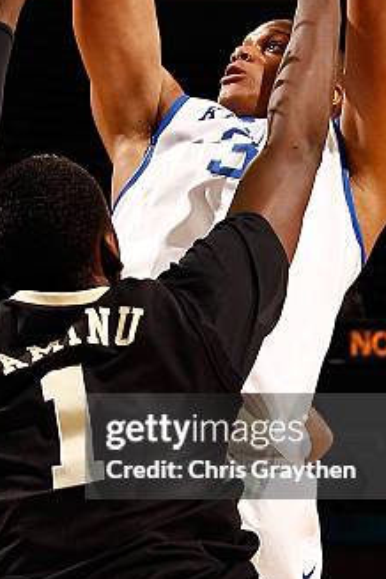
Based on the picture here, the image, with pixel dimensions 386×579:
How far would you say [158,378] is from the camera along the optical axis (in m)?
2.04

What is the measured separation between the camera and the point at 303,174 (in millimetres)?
2231

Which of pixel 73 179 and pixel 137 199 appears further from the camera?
pixel 137 199

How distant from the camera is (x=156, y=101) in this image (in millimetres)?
3608

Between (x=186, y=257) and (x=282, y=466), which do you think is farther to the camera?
(x=282, y=466)

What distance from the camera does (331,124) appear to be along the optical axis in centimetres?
355

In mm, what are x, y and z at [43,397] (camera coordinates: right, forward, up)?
(-195, 2037, -140)

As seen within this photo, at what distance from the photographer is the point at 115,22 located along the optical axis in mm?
3470

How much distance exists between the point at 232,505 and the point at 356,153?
1.56m

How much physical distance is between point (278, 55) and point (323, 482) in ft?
30.8

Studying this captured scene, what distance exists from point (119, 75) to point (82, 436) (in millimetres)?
1647

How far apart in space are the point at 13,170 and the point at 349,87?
1.44 metres

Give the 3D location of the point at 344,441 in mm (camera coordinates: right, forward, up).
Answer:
(1446, 15025, -1455)

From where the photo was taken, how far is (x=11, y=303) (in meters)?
2.12

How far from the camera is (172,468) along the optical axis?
83.1 inches

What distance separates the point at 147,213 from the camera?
3.38m

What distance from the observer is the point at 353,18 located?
3.47m

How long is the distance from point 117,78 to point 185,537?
1.72 meters

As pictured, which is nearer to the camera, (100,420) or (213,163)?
(100,420)

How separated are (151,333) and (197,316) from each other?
0.21 feet

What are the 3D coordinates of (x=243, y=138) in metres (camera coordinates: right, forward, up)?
(0.11, 3.47, 0.33)
